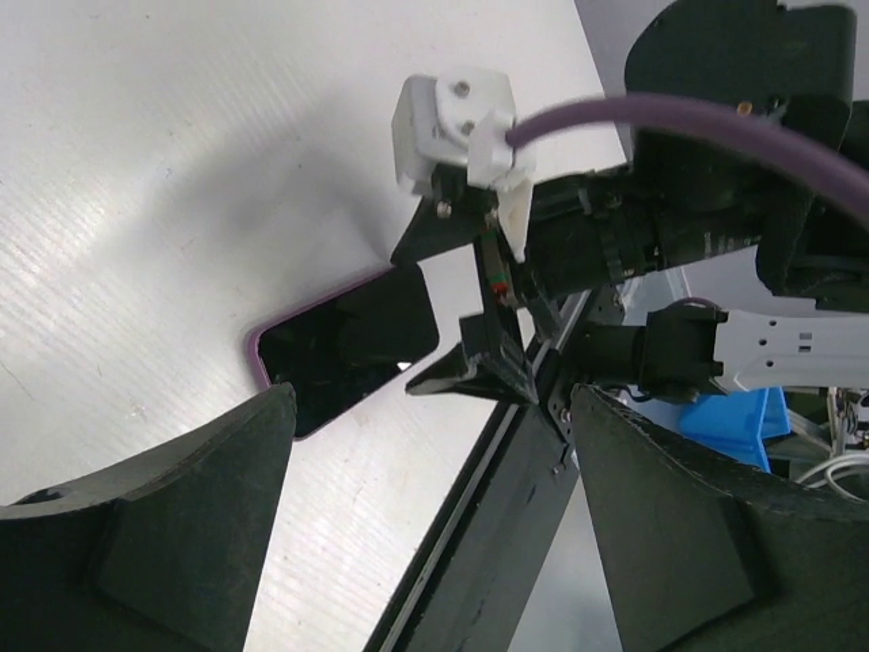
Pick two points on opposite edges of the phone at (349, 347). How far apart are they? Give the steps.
Actual size ≈ 6.9 cm
Edges: (328, 299), (370, 393)
Size in the image = √((370 - 328)² + (393 - 299)²) = 103 px
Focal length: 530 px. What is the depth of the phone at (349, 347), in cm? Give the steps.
Distance = focal length · actual size / size in the image = 530 · 6.9 / 103 = 35.5 cm
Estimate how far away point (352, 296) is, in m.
0.345
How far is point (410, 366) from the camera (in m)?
0.386
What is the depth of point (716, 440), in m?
0.776
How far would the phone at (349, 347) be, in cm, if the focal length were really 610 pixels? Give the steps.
Distance = focal length · actual size / size in the image = 610 · 6.9 / 103 = 40.9 cm
